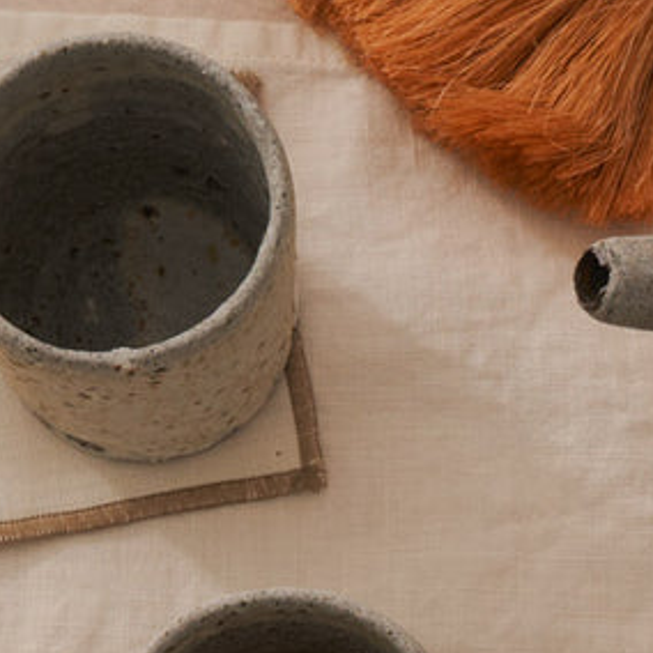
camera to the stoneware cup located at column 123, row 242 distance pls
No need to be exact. About 71 cm
